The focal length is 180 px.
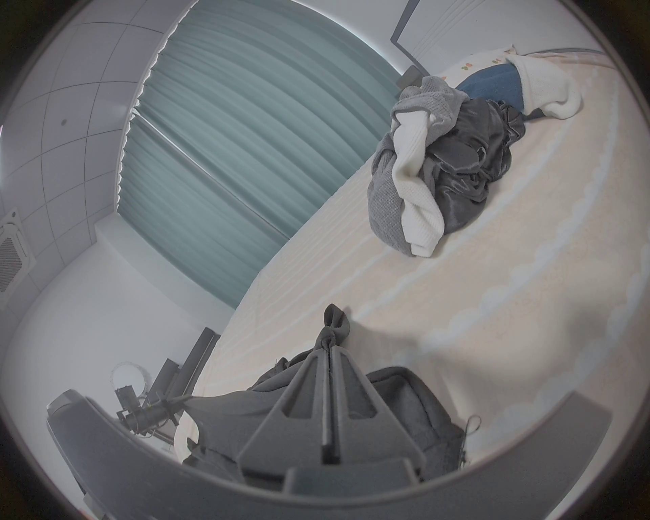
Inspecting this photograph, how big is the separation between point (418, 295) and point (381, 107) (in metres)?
1.545

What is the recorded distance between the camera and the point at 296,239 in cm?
105.2

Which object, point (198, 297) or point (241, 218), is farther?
point (198, 297)

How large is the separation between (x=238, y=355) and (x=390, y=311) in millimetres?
526

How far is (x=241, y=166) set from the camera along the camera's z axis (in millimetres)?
1356

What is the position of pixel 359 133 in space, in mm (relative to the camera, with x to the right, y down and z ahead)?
(273, -988, 1175)

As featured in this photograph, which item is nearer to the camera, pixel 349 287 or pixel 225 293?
pixel 349 287

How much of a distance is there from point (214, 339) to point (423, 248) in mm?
2659

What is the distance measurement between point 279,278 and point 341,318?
1.793ft

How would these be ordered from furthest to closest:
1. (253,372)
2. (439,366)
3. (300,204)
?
(300,204) > (253,372) > (439,366)

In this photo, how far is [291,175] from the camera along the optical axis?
4.537 ft

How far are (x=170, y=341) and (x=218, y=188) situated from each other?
197.2cm

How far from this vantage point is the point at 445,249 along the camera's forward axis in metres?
0.165

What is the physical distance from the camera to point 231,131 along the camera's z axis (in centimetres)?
118.2

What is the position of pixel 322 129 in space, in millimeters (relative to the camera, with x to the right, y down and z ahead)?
(-14, -1015, 1172)

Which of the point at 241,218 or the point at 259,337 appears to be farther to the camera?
the point at 241,218

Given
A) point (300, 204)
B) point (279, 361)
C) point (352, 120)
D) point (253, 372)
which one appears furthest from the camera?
point (300, 204)

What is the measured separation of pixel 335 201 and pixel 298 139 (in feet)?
2.565

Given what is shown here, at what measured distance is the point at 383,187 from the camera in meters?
0.204

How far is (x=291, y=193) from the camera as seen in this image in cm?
146.8

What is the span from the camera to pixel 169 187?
1.453 m

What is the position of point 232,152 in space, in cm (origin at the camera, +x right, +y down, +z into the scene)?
(-80.7, -94.4, 128.2)

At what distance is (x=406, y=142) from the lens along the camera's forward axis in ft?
0.502
